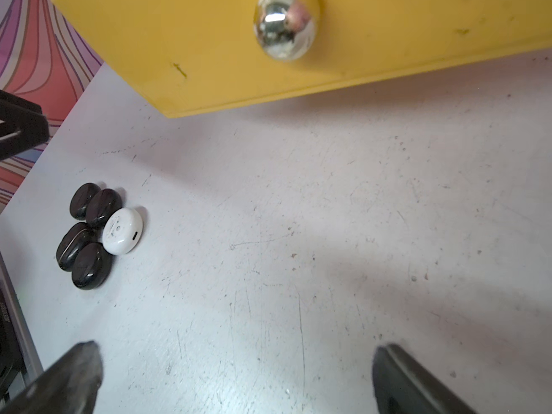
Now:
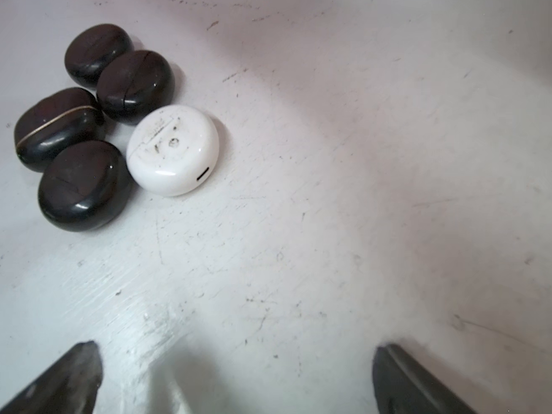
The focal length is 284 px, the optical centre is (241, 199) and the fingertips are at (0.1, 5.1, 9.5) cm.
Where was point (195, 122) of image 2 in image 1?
[125, 214]
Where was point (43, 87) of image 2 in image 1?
[63, 230]
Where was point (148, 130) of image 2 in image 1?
[108, 228]
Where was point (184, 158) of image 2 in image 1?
[123, 232]
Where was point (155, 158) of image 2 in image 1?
[112, 238]
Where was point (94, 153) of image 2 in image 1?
[90, 249]
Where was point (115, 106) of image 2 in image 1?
[95, 223]
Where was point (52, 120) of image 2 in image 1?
[70, 243]
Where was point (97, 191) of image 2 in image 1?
[94, 265]
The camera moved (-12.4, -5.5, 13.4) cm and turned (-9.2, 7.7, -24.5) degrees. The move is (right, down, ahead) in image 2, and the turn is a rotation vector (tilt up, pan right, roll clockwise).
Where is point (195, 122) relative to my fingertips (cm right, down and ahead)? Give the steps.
In image 1: (125, 214)
Lens distortion: small
Corrected for the turn = (125, 214) rotated by (9.2, -7.7, 24.5) degrees = (91, 107)
Shift in x = 91 - 195 = -104 px
Pixels from centre = 91 - 241 = -150 px
Depth = (focal length * move right - pixels from centre * move ahead) / shift = (284 * (-12.4) - (-150) * 13.4) / (-104) = (-3521.6 - (-2010)) / (-104) = -1511.6 / (-104) = 14.5 cm
Right of the camera ~ -2.4 cm
Down from the camera ~ -3.6 cm
Offset = (right, down, depth) - fingertips = (-2.4, -3.6, 14.5) - (0.1, 5.1, 9.5) = (-2.5, -8.7, 5.0) cm
Is that point where the fingertips would close? no
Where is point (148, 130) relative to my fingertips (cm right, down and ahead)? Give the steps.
In image 1: (108, 228)
Lens distortion: small
Corrected for the turn = (108, 228) rotated by (9.2, -7.7, 24.5) degrees = (67, 112)
Shift in x = 67 - 148 = -81 px
Pixels from centre = 67 - 241 = -174 px
Depth = (focal length * move right - pixels from centre * move ahead) / shift = (284 * (-12.4) - (-174) * 13.4) / (-81) = (-3521.6 - (-2331.6)) / (-81) = -1190 / (-81) = 14.7 cm
Right of the camera ~ -4.8 cm
Down from the camera ~ -3.3 cm
Offset = (right, down, depth) - fingertips = (-4.8, -3.3, 14.7) - (0.1, 5.1, 9.5) = (-4.9, -8.4, 5.2) cm
Is that point where the fingertips would close? no
